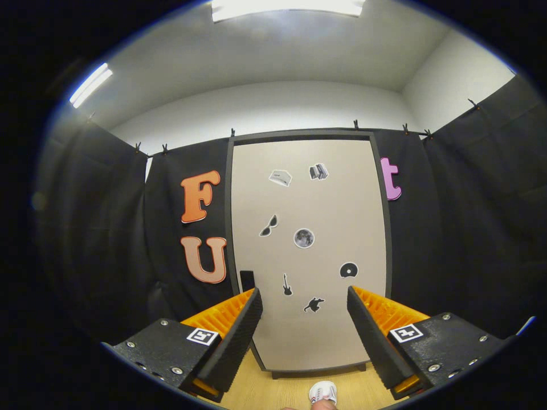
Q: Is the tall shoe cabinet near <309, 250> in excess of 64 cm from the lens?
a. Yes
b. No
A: b. No
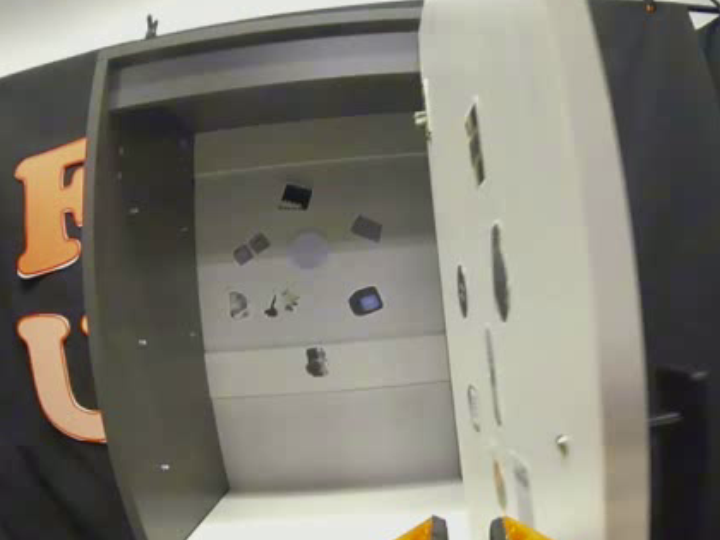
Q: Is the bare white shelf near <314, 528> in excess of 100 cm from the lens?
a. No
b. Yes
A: a. No
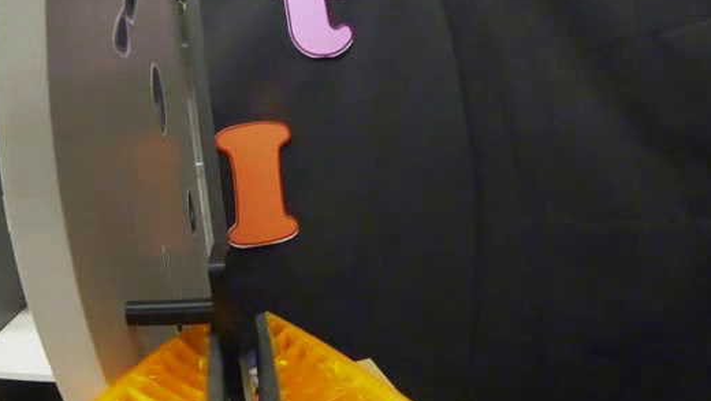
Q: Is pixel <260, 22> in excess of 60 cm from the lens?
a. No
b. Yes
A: b. Yes
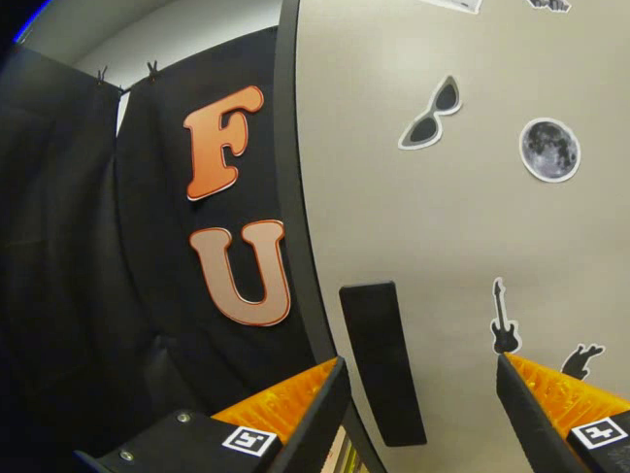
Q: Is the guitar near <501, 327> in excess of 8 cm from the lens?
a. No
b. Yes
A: b. Yes
